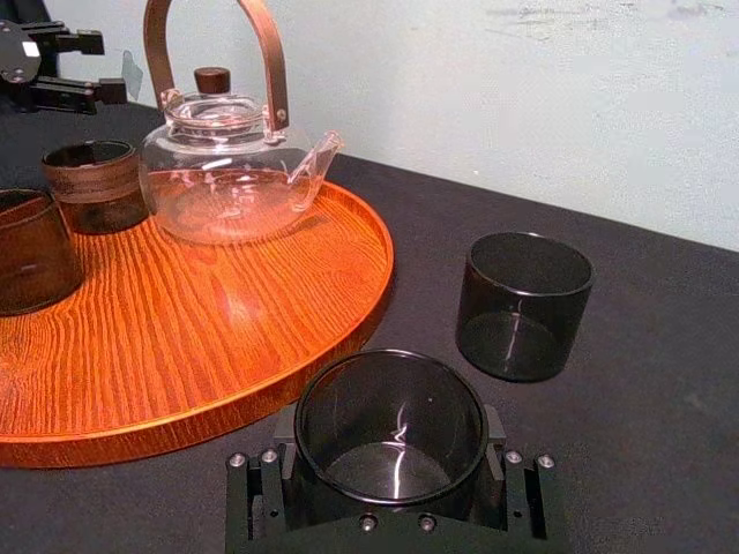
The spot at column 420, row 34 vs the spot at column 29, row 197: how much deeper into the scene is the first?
Something like 14.3 cm.
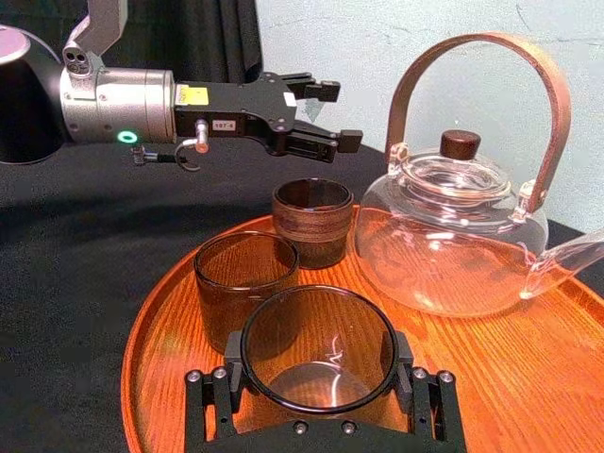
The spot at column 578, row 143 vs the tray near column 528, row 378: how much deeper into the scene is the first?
Something like 16.3 cm.
